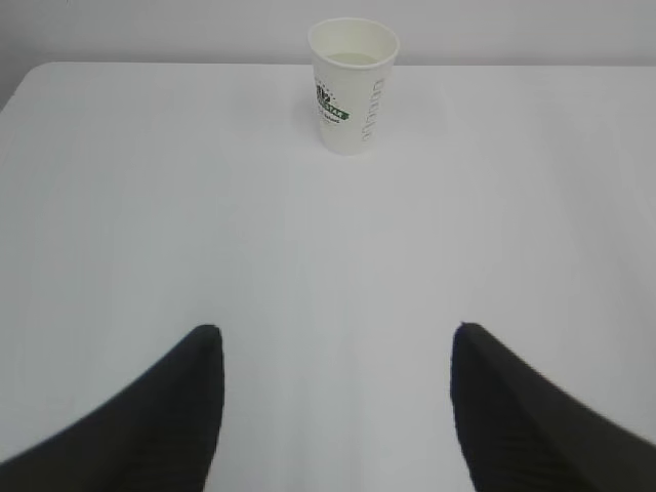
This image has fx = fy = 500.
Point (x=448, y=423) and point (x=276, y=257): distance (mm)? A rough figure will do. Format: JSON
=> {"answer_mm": 194}
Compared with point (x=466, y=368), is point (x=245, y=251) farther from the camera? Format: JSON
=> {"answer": true}
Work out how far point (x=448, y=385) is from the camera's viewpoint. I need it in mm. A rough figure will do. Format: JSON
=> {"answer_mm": 371}
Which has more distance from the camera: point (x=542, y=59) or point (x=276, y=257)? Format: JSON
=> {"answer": "point (x=542, y=59)"}
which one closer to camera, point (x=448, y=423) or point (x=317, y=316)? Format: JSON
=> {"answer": "point (x=448, y=423)"}
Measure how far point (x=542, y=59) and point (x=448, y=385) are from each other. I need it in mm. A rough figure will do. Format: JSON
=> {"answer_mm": 504}
